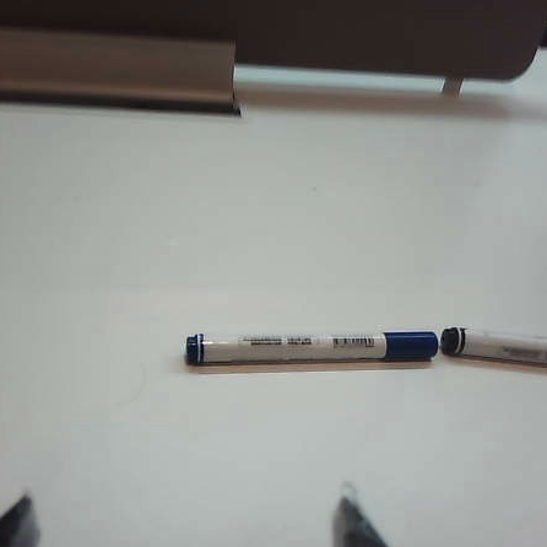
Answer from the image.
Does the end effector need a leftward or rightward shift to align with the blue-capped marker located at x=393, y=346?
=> Right
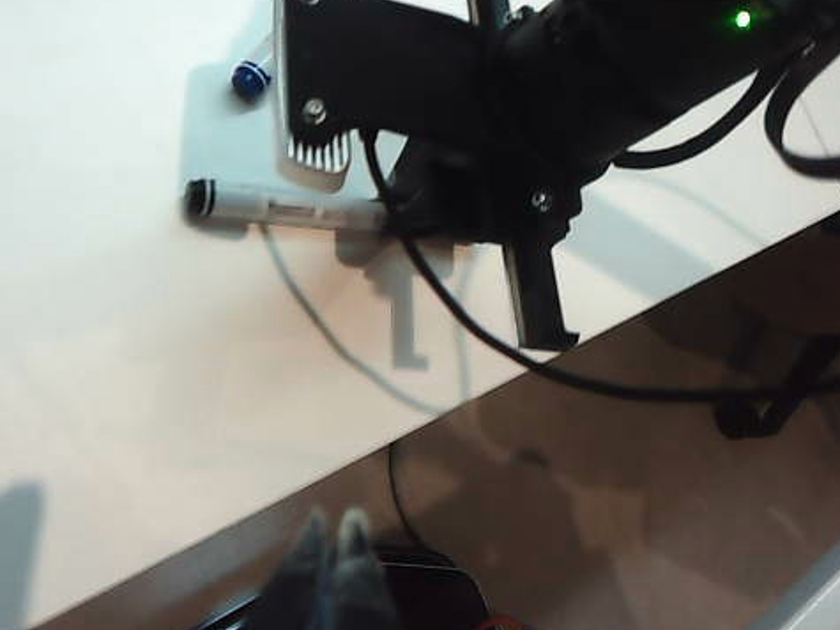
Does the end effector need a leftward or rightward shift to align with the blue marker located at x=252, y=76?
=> Left
